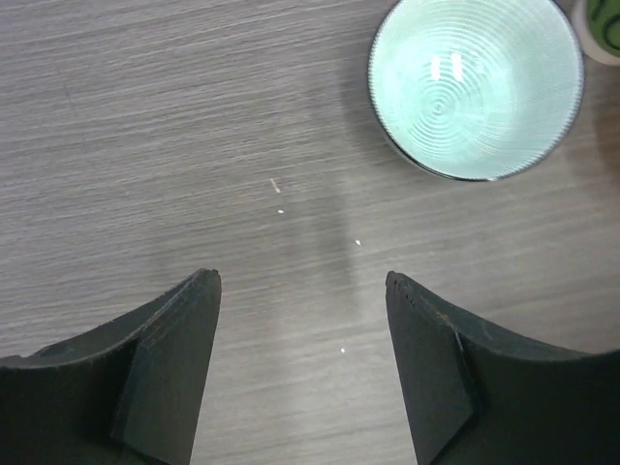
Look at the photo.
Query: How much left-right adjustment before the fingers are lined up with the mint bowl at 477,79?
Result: Around 109 mm right.
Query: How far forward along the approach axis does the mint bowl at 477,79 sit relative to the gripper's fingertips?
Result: 144 mm more.
